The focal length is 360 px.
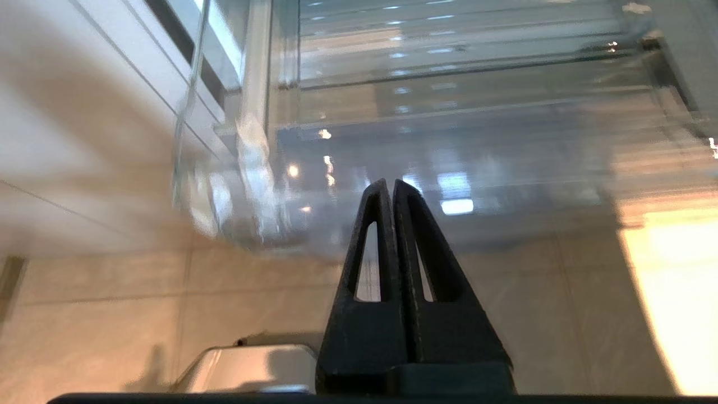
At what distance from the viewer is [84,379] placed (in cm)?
111.2

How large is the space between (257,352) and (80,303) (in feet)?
2.526

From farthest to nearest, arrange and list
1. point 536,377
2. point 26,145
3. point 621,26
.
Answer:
point 536,377 → point 26,145 → point 621,26

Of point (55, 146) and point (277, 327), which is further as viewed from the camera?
point (277, 327)

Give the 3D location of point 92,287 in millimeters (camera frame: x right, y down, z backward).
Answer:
(-915, 284, -1218)

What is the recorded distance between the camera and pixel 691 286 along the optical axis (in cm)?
104.4

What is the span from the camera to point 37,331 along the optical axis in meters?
1.180

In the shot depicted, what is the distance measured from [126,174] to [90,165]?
6.0 centimetres

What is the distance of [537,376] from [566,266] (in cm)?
33.7

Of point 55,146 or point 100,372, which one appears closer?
point 55,146

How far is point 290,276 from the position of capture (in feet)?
3.839

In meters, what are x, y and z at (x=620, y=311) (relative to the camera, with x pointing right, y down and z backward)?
(0.757, 0.314, -1.041)

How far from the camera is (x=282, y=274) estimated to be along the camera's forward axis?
1.177 meters

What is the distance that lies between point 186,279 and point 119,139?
70.6cm

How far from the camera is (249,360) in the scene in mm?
861

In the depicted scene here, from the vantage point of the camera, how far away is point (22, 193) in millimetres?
775

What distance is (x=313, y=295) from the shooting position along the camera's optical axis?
3.750 feet

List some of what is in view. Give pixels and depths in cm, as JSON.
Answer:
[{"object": "floor tiles", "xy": [112, 292], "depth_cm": 120.5}]
